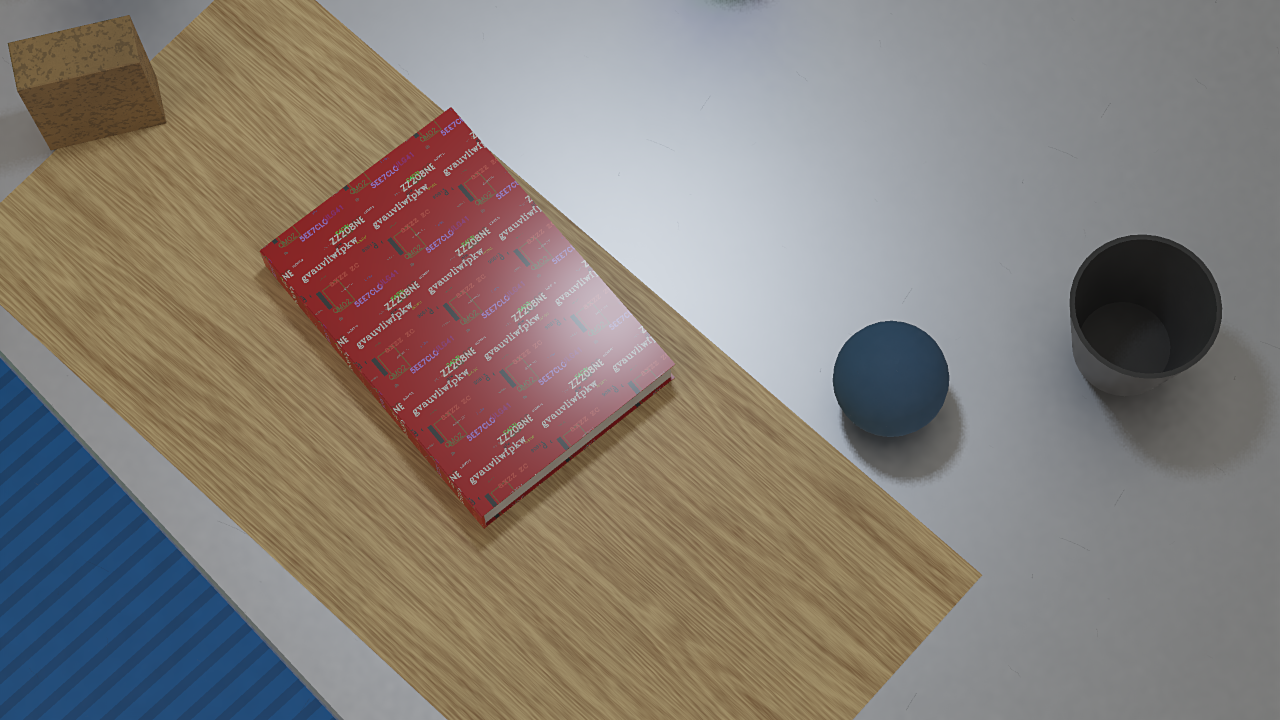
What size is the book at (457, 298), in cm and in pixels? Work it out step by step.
Real size ≈ 21.1 cm
Edge pixels: (357, 178), (582, 450)
Size in the image = √((582 − 357)² + (450 − 178)²) = 353 px
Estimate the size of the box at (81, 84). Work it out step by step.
Real size ≈ 7.7 cm
Edge pixels: (21, 98), (152, 68)
Size in the image = √((152 − 21)² + (98 − 68)²) = 134 px
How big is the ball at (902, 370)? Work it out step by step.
Real size ≈ 6.5 cm
Edge pixels: (843, 410), (938, 347)
Size in the image = √((938 − 843)² + (410 − 347)²) = 114 px
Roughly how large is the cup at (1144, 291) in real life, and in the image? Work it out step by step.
Real size ≈ 8.9 cm
Edge pixels: (1140, 235), (1151, 389)
Size in the image = √((1151 − 1140)² + (389 − 235)²) = 154 px
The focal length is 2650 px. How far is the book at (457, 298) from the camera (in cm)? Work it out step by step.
Depth = focal length × real size ÷ size in the image = 2650 × 21.1 ÷ 353 = 158.4 cm
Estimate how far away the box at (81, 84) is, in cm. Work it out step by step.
Depth = focal length × real size ÷ size in the image = 2650 × 7.7 ÷ 134 = 152.3 cm
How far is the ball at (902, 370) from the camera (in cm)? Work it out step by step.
Depth = focal length × real size ÷ size in the image = 2650 × 6.5 ÷ 114 = 151.1 cm
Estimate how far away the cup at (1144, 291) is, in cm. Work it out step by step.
Depth = focal length × real size ÷ size in the image = 2650 × 8.9 ÷ 154 = 153.1 cm
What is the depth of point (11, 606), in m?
2.313
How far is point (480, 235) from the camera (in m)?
1.559
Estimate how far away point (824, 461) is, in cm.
154.3
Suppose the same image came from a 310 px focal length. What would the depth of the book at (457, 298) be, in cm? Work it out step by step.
Depth = focal length × real size ÷ size in the image = 310 × 21.1 ÷ 353 = 18.5 cm
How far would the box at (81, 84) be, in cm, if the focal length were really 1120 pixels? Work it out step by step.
Depth = focal length × real size ÷ size in the image = 1120 × 7.7 ÷ 134 = 64.4 cm
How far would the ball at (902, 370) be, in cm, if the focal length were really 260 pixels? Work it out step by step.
Depth = focal length × real size ÷ size in the image = 260 × 6.5 ÷ 114 = 14.8 cm
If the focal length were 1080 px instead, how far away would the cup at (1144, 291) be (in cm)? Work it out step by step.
Depth = focal length × real size ÷ size in the image = 1080 × 8.9 ÷ 154 = 62.4 cm
